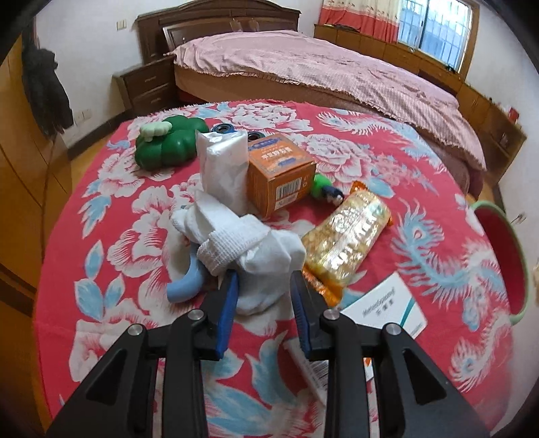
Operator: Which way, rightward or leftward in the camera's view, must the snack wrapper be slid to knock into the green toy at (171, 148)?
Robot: Leftward.
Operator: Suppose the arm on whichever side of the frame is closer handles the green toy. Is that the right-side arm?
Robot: No.
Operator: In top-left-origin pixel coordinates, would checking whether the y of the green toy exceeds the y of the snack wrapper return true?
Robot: No.
